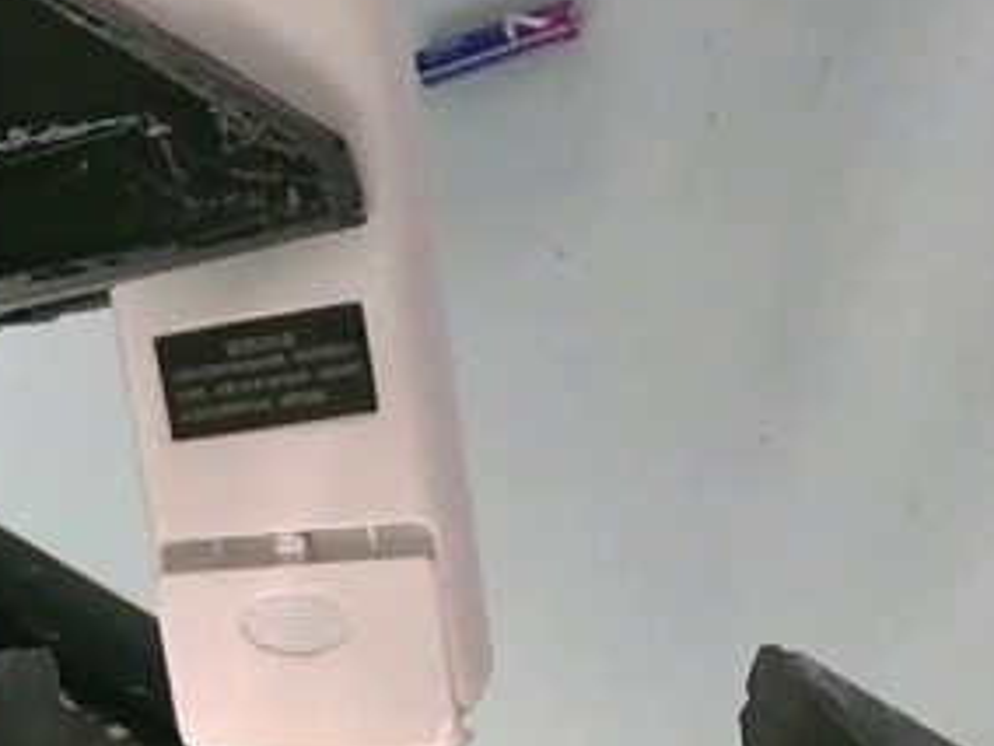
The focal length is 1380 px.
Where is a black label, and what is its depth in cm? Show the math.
Position in the image: (299, 365)
Endpoints: (257, 319), (275, 426)
Size in pixels = √((275 − 257)² + (426 − 319)²) = 109 px
Physical size ≈ 1.7 cm
Depth = focal length × physical size / size in pixels = 1380 × 1.7 / 109 = 21.5 cm
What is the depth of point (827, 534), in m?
0.35
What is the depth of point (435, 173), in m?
0.37
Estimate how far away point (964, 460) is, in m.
0.34
